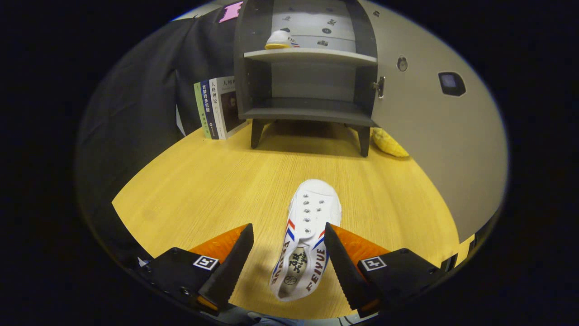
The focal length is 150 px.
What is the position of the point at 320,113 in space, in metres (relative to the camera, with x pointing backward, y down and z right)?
(-0.317, -0.145, 0.060)

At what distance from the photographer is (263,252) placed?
7.14 inches

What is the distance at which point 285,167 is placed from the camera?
0.342 meters

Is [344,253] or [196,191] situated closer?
[344,253]

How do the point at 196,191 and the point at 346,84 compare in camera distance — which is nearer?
the point at 196,191

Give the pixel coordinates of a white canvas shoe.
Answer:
(307, 227)

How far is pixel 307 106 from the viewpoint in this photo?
38.0 centimetres

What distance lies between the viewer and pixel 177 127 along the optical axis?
0.675 meters

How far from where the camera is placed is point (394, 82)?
0.599 feet

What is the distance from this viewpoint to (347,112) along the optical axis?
1.108 feet

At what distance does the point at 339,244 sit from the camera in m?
0.103

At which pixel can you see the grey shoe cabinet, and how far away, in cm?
(311, 81), 46.5 cm

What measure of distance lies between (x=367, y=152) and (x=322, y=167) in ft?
0.467

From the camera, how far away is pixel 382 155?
1.257ft

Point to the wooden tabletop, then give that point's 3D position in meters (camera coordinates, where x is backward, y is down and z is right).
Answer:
(203, 180), at (-0.289, 0.031, -0.204)

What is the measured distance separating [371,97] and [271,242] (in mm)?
430

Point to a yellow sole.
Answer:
(277, 46)

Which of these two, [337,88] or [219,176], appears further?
[337,88]

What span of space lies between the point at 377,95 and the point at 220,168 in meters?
0.422

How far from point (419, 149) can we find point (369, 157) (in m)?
0.225

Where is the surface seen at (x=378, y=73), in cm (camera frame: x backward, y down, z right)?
(-23.1, -25.3, 19.5)
